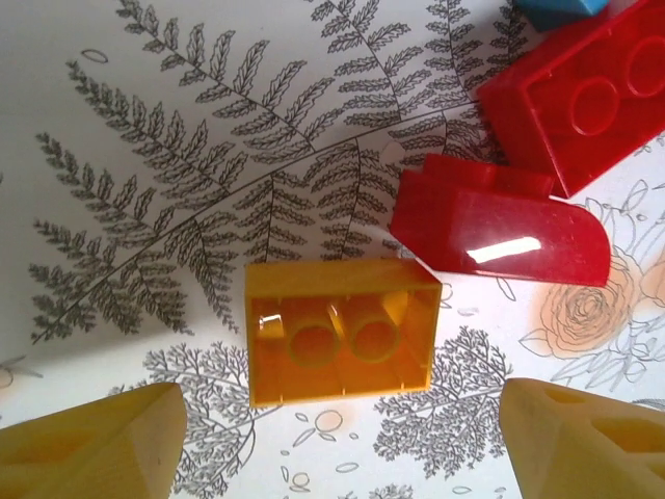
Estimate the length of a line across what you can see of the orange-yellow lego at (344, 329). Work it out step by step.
Actual size ≈ 3.5 cm
Endpoints: (341, 261), (348, 395)
Apparent size = √((348 − 341)² + (395 − 261)²) = 134 px
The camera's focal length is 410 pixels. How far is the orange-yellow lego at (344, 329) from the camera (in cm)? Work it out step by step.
Distance = focal length × actual size ÷ apparent size = 410 × 3.5 ÷ 134 = 10.7 cm
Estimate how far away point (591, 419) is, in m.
0.069
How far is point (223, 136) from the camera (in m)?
0.101
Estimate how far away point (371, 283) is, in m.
0.100
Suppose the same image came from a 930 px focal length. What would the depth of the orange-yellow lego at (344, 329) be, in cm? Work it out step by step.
Distance = focal length × actual size ÷ apparent size = 930 × 3.5 ÷ 134 = 24.3 cm
